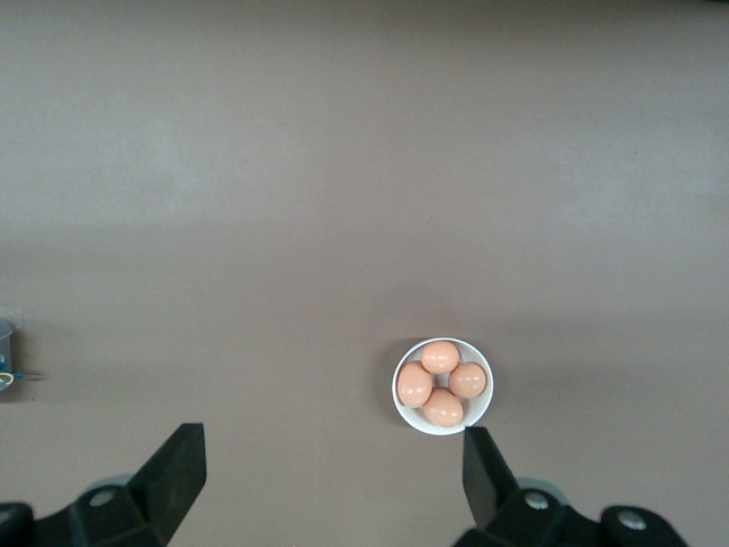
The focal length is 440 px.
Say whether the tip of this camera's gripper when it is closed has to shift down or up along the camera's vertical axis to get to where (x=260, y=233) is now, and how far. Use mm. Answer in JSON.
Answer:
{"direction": "up", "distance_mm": 111}

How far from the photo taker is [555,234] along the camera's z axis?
544mm

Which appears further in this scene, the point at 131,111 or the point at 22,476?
the point at 22,476

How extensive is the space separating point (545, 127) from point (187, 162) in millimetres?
434

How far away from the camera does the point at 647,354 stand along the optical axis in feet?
1.849

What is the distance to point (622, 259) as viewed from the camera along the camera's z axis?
21.62 inches

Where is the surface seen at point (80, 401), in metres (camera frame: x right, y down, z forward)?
(-0.368, 0.162, 0.560)

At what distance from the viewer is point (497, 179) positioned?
53.6 cm

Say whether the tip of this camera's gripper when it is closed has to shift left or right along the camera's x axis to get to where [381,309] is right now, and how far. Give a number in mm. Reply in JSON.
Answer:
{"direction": "right", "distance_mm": 28}

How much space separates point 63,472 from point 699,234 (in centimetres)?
87.0

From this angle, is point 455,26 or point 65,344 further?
point 65,344

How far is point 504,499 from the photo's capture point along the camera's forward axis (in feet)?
0.364

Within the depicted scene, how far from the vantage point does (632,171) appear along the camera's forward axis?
0.537 metres

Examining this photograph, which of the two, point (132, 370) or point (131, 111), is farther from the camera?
point (132, 370)

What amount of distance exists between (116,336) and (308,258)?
26.2 cm

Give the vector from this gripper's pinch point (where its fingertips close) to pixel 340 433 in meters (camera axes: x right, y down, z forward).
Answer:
(-0.025, 0.145, 0.406)

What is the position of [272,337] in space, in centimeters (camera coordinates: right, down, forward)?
(-11.9, 7.9, 55.4)

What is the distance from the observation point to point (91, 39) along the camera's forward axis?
511 mm

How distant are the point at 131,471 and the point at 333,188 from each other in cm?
45.0

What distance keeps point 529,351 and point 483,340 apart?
61 mm

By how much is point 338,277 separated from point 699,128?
47.8 centimetres

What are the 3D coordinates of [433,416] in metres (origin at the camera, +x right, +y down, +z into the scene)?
(0.078, 0.166, 0.518)

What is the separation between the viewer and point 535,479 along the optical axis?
58.0 centimetres

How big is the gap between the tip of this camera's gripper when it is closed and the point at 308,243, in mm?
395

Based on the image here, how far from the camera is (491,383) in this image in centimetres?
52.8
